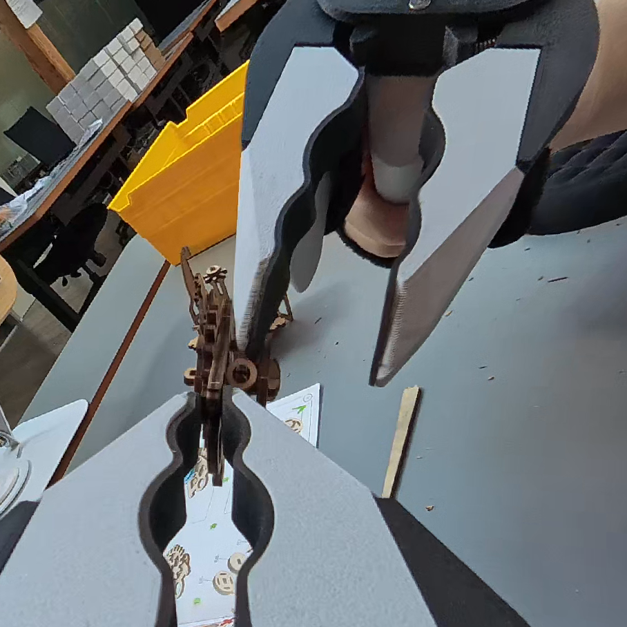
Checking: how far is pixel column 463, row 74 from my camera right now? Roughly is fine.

Maybe 185 mm.

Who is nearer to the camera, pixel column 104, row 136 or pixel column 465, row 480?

Pixel column 465, row 480 is closer to the camera.

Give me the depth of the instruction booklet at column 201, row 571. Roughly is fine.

It's roughly 279 mm from the lens.

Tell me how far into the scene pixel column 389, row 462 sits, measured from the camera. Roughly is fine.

Roughly 279 mm.

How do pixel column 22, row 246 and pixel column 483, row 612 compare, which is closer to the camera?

Pretty sure it's pixel column 483, row 612.

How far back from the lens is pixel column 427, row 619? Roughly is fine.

Maybe 70 mm.

